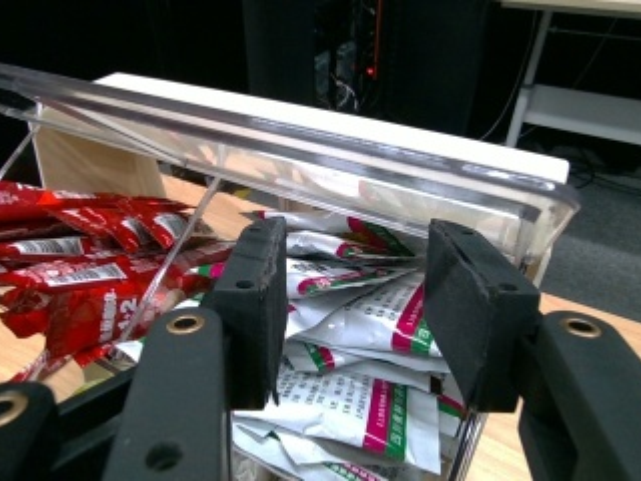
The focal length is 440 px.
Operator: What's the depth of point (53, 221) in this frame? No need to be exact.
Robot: 22cm
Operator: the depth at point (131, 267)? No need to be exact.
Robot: 19cm
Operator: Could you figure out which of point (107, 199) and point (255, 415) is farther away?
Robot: Point (107, 199)
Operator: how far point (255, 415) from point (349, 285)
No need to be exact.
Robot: 5cm
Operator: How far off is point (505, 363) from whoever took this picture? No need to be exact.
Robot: 7cm
